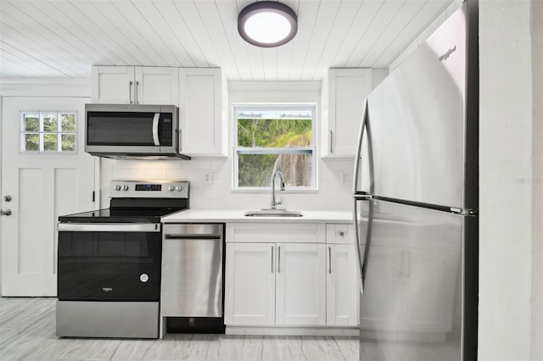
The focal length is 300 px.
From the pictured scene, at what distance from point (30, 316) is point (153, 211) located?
4.29 feet

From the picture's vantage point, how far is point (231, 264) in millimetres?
2273

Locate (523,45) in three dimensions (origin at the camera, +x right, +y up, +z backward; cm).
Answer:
(41, 22, -49)

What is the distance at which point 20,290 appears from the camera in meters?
2.96

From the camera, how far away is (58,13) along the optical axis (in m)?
1.85

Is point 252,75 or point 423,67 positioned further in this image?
point 252,75

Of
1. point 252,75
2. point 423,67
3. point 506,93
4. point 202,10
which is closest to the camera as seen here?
point 506,93

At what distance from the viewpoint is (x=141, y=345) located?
2.14 meters

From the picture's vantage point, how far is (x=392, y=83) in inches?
43.4

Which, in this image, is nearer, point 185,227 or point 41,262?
point 185,227

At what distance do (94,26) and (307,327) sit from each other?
8.49 feet

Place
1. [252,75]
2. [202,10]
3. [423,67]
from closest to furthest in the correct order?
[423,67] → [202,10] → [252,75]

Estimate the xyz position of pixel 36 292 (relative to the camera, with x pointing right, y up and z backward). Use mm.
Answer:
(-2310, -1107, -2977)

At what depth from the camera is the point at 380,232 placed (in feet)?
4.00

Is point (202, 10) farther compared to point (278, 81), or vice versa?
point (278, 81)

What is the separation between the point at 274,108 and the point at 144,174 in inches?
56.7

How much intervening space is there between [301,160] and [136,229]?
167cm

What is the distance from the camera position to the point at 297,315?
2260mm

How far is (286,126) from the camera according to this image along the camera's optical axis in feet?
10.2

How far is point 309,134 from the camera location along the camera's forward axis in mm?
3109

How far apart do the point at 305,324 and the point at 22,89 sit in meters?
3.44

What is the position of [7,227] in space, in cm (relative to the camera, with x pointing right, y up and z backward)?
(-260, -46, -297)

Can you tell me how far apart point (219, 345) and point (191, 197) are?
1349mm
